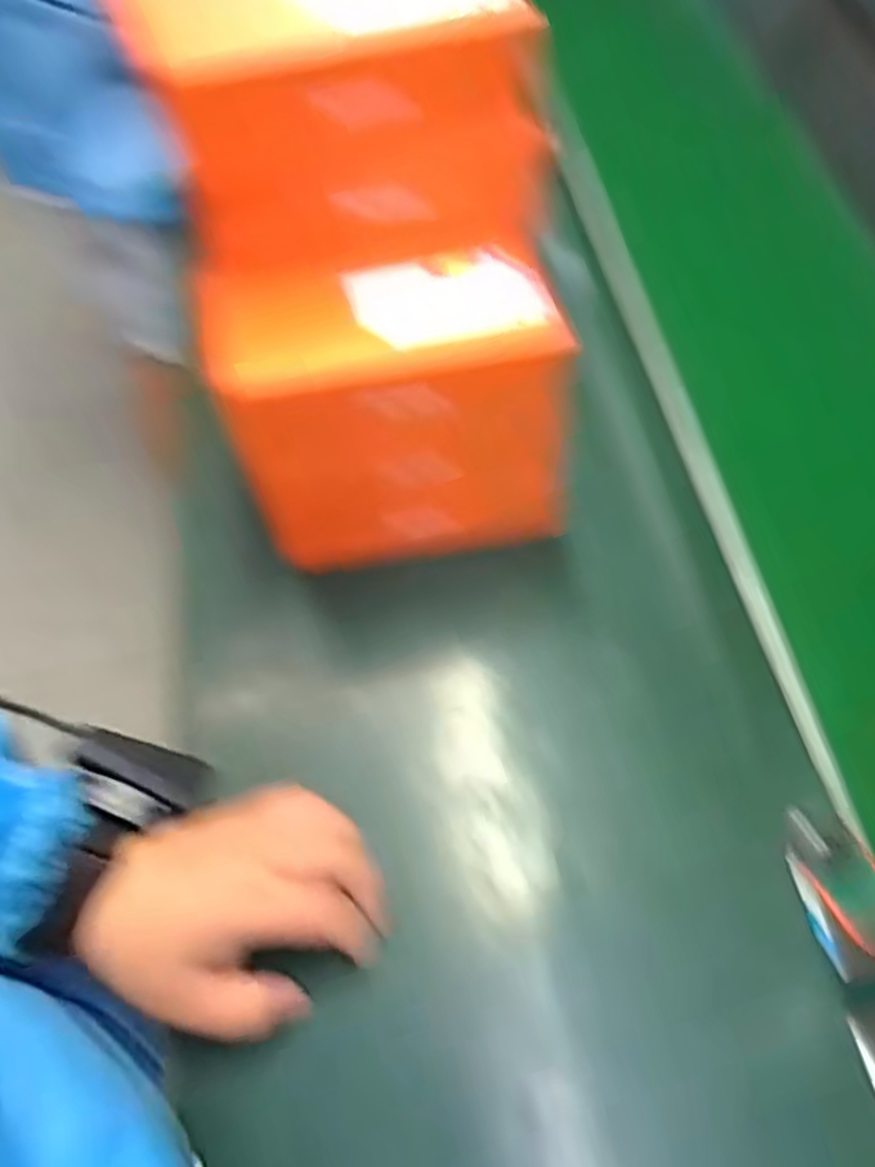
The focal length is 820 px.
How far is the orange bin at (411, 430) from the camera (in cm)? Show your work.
Edge pixels: (199, 354), (578, 354)
True size ≈ 24.3 cm
Size in the image = 578 - 199 = 379 px
Distance = focal length * true size / size in the image = 820 * 24.3 / 379 = 52.6 cm
